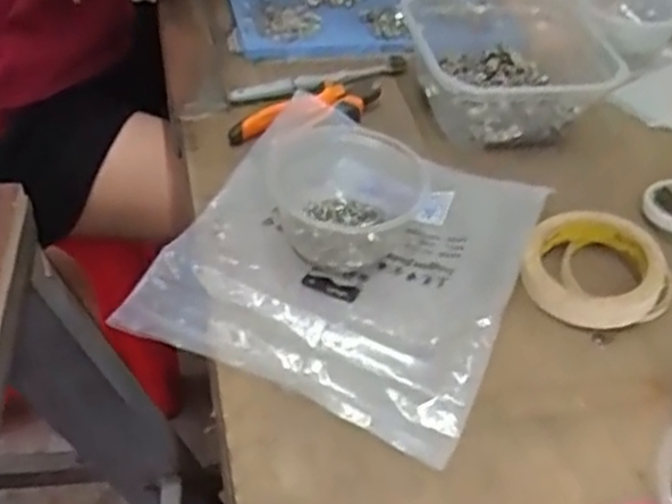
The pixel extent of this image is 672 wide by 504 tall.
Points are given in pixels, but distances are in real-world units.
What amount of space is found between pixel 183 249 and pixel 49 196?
330mm

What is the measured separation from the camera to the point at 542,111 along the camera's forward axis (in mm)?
664

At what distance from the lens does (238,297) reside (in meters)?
0.534

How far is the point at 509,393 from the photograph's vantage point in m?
0.500

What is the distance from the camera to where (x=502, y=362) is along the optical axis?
51.2 cm

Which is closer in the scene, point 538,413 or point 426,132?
point 538,413

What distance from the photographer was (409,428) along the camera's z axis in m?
0.477

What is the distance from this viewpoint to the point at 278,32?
76.7 cm

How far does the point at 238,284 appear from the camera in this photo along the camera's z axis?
542 millimetres

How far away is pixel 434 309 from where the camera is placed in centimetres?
54.3

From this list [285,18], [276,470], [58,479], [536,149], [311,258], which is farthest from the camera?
[58,479]

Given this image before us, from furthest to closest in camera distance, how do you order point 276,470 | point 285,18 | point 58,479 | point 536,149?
point 58,479
point 285,18
point 536,149
point 276,470

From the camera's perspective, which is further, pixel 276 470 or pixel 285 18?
pixel 285 18

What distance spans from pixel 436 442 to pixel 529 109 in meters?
0.321

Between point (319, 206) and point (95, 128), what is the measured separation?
32.9 centimetres

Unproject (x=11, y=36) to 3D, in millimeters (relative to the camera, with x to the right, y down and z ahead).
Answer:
(-330, -219, 799)

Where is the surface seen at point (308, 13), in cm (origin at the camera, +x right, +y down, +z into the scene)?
(-2.8, -24.4, 79.7)

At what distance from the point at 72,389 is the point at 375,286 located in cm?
47.1

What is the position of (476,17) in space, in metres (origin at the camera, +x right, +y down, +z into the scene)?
(0.143, -0.240, 0.797)

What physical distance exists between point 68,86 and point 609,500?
26.82 inches

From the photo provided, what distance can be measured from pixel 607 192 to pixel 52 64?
57.8cm

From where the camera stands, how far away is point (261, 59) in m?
0.752

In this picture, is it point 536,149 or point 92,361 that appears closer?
point 536,149
